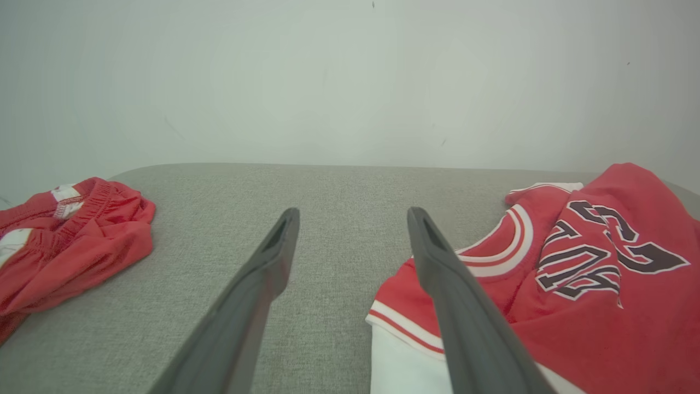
<question>Now determine: pixel (496,159) or pixel (133,275), which is farther from the camera?</question>
<answer>Pixel (496,159).</answer>
<question>Estimate the distance from the camera to pixel (489,324).</question>
<answer>Roughly 62 millimetres from the viewpoint.</answer>
<question>Do you think pixel (226,258) or pixel (414,359) is closer to the camera?</question>
<answer>Looks like pixel (414,359).</answer>
